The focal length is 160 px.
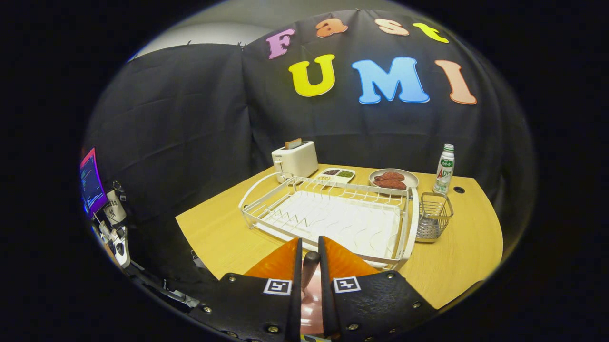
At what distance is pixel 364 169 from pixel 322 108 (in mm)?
459

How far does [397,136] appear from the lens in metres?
0.654

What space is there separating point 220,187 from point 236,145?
38.7 cm

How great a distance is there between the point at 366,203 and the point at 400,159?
41.8cm

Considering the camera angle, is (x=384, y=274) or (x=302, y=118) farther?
(x=302, y=118)

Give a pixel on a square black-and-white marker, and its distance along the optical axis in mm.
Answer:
(278,286), 60 mm

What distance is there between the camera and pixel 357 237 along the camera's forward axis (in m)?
0.317

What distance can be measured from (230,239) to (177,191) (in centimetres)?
78.9

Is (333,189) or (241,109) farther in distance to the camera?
(241,109)

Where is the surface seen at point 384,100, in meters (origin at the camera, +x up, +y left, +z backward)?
(0.436, -0.373, -0.620)

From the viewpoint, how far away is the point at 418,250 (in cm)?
23.1

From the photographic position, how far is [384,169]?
2.115 feet

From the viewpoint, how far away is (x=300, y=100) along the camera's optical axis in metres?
0.848

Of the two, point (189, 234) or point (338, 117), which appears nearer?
point (189, 234)

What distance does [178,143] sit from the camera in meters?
0.712

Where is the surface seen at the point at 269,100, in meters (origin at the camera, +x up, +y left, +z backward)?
(0.617, 0.278, -0.941)

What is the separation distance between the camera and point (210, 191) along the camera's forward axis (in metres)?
0.962

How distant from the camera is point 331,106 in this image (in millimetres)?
780

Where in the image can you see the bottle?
(445, 168)
